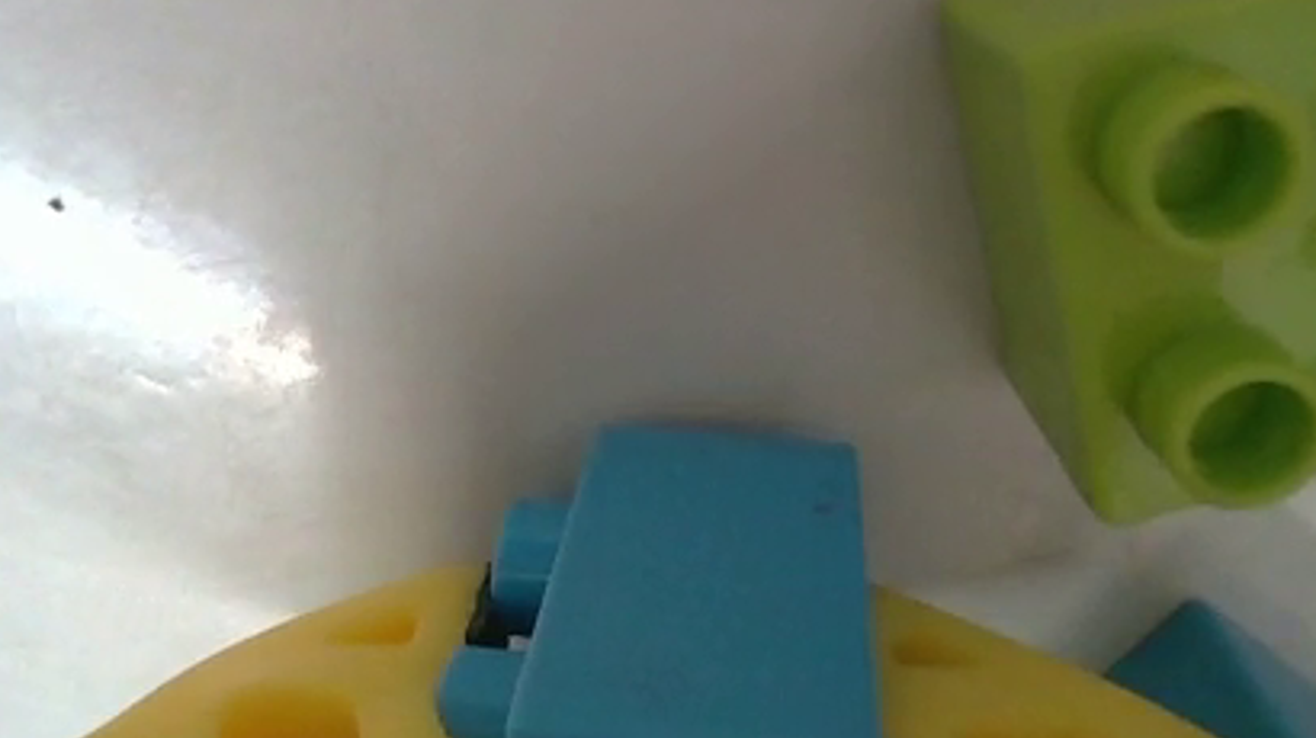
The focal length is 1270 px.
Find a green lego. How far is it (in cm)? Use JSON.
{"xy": [1269, 203], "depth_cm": 7.1}
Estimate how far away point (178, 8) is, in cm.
8.5
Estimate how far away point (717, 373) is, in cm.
9.6
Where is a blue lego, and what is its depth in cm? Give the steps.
Location: (691, 620)
Edge pixels: (441, 699), (877, 699)
Span in the image = 877 - 441 = 436 px
Actual span ≈ 2.5 cm
Distance = focal length · actual span / span in the image = 1270 · 2.5 / 436 = 7.3 cm
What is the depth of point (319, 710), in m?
0.071
